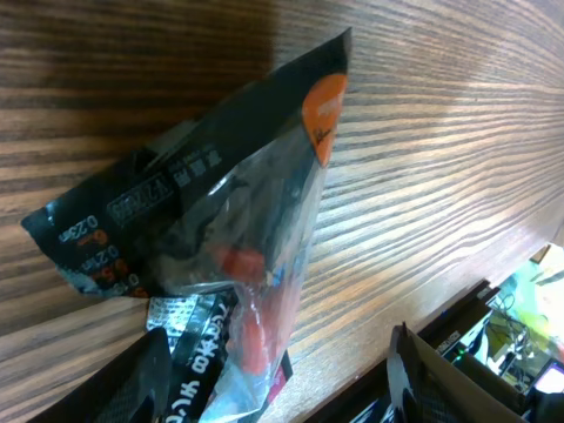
> Compute the depth of point (535, 59) in camera coordinates. Answer in meters. Just the number.
0.207
> At what distance from the camera does point (366, 395) appear? Answer in meters. Just the number.
0.291
> Checking: how far is point (154, 263) from my camera right now? Answer in meters. Just the number.
0.071
> point (127, 316) vs point (4, 248), which is further away
point (127, 316)
> Find the distance between point (227, 56) and the camera. Answer in meters. Just the number.
0.085
> Guess how far point (241, 188) is from the lens. Answer in meters. Just the number.
0.074
